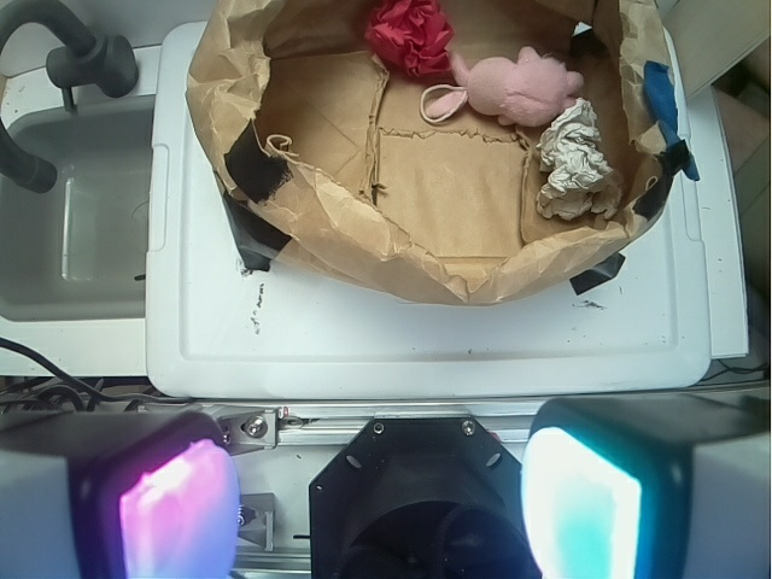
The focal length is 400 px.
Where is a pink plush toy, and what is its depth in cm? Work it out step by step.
Location: (528, 91)
Endpoints: (501, 123), (503, 57)
Apparent span = √((503 - 501)² + (123 - 57)²) = 66 px
True span ≈ 4.2 cm
Distance from the camera = focal length · true span / apparent span = 400 · 4.2 / 66 = 25.5 cm
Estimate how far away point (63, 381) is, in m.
0.299
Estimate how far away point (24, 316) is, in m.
0.315
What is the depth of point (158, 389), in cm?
29.0
